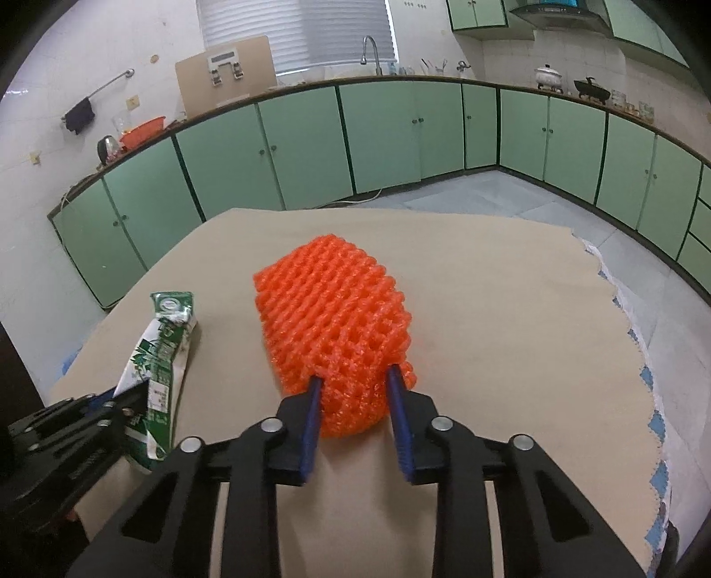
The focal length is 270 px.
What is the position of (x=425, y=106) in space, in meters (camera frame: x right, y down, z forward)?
(0.425, -1.213, 1.335)

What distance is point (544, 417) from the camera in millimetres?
111

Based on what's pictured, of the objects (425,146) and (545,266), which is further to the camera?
(425,146)

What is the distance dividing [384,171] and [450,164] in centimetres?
54.9

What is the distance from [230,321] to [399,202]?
149.8 centimetres

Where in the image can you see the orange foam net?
[333, 328]

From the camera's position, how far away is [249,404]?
0.150m

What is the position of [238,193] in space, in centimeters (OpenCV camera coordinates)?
(-61.2, -56.3, 123.7)

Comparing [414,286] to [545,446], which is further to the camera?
[414,286]

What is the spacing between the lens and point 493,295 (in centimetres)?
18.3

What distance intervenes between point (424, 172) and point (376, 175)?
14.54 inches

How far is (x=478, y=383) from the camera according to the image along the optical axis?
138mm

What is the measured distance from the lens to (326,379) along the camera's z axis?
0.363 feet

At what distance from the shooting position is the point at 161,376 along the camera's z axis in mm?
144

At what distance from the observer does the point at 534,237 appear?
22.6cm

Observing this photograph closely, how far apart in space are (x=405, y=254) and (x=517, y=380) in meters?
0.143

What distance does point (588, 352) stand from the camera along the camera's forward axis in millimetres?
128

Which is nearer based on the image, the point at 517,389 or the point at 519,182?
the point at 517,389
